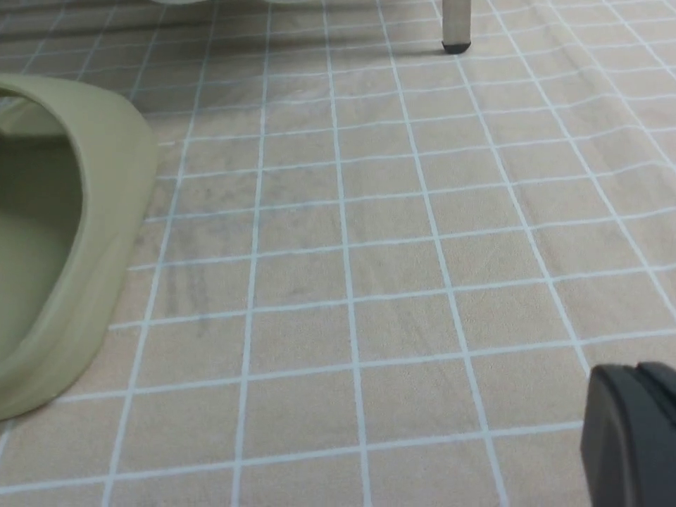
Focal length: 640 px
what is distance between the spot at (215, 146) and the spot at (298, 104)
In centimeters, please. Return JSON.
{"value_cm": 7.1}
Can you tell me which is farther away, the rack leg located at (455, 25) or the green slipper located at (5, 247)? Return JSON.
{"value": "rack leg"}
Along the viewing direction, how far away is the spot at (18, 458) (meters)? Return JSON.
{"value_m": 0.264}
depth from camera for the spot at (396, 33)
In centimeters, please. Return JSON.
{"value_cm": 53.1}
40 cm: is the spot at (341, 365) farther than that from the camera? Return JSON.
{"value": false}
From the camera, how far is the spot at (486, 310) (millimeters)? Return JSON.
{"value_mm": 294}
